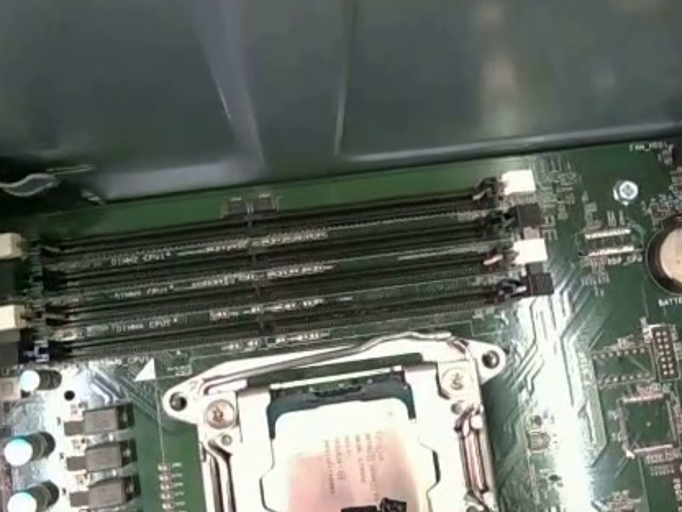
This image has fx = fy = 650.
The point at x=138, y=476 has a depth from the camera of 18.7 cm.
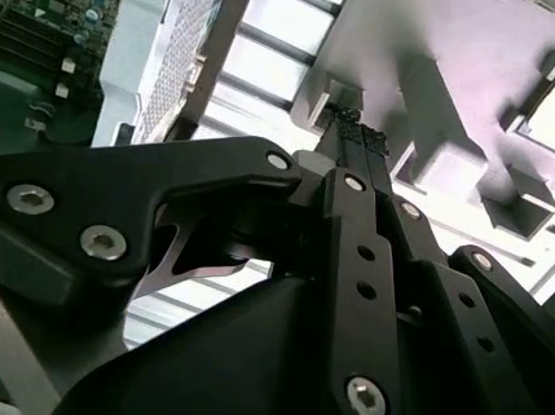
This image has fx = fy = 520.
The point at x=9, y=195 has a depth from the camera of 7.5 cm.
